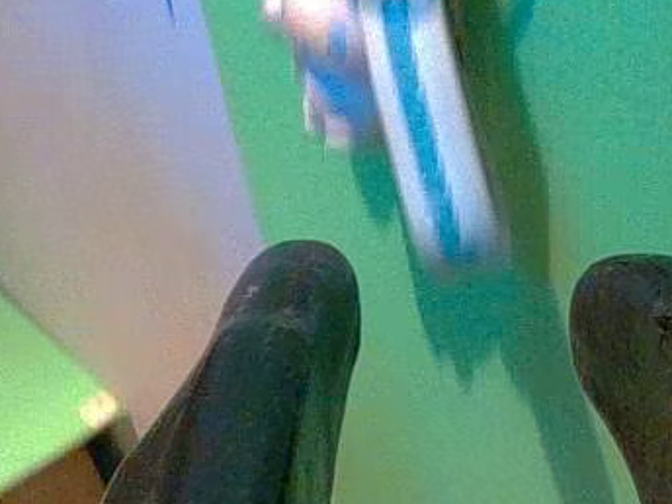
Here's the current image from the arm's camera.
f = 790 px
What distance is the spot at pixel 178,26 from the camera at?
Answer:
approx. 28.5 centimeters
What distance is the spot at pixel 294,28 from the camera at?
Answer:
approx. 16.2 centimeters
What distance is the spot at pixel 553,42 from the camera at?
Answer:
approx. 14.3 centimeters
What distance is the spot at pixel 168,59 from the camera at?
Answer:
approx. 30.4 centimeters
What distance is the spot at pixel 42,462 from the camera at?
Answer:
approx. 63.5 centimeters
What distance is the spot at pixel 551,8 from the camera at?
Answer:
approx. 14.0 centimeters
